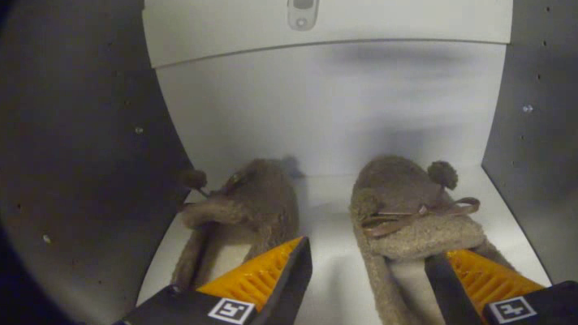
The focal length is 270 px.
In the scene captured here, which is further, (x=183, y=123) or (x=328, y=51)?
(x=183, y=123)

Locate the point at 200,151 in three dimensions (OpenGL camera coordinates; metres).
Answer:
(-0.113, 0.013, -0.321)

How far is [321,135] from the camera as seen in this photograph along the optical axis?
271mm

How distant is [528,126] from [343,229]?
196 millimetres

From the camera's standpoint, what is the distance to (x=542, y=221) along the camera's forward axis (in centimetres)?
13.6

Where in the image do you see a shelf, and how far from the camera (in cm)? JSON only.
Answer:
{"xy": [411, 12], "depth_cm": 16.8}

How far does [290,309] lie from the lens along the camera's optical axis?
0.347ft

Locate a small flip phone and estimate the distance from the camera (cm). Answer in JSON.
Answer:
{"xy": [304, 5], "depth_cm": 18.7}

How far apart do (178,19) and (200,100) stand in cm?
10.1

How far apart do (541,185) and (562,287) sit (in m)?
0.14

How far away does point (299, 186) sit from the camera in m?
0.30

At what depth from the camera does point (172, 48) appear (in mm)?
236

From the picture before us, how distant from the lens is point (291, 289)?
0.11 meters

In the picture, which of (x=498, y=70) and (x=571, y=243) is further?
(x=498, y=70)

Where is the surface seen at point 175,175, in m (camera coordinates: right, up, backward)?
(-0.140, -0.020, -0.304)

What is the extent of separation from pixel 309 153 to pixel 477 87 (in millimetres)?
192

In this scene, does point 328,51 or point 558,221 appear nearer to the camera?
point 558,221

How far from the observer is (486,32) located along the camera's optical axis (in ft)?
0.52

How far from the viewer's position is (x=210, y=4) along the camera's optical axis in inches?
7.86
